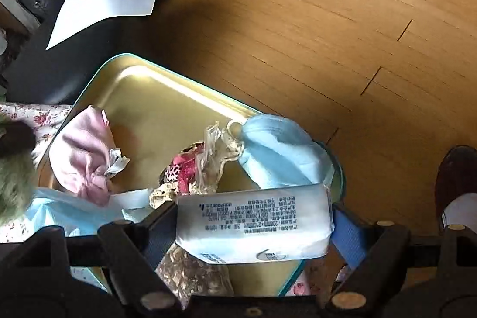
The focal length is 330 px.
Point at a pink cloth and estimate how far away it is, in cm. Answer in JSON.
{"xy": [78, 154], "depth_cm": 28.0}
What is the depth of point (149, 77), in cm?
35.0
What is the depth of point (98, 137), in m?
0.296
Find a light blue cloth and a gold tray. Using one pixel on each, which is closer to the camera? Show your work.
Light blue cloth: pixel (279, 154), depth: about 22.6 cm
Gold tray: pixel (156, 109), depth: about 33.2 cm
Compare the depths: 22.6 < 33.2
Answer: light blue cloth
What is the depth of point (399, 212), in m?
0.552
